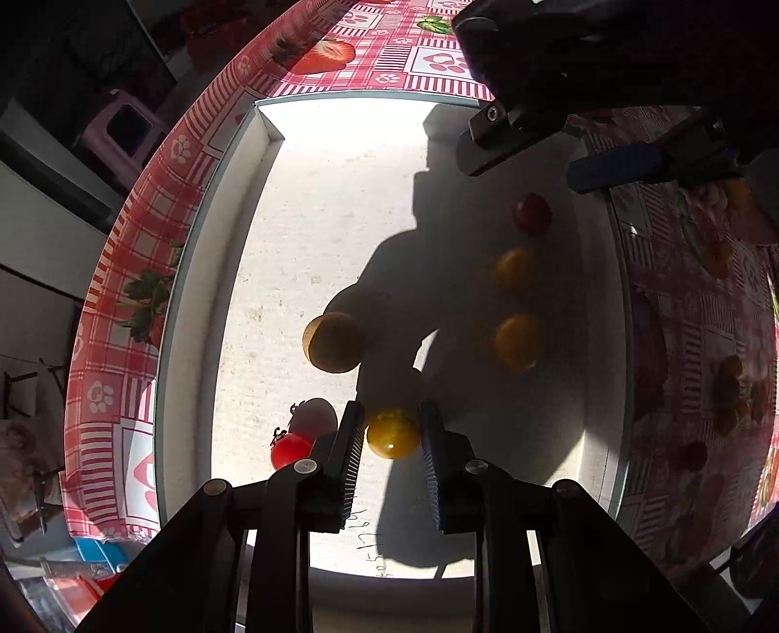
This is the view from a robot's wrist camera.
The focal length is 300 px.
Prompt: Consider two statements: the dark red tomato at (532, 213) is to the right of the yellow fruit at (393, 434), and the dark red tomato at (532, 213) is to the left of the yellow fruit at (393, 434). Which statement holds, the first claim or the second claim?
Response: the first claim

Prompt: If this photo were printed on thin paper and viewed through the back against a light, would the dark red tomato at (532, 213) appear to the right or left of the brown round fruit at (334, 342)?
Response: left

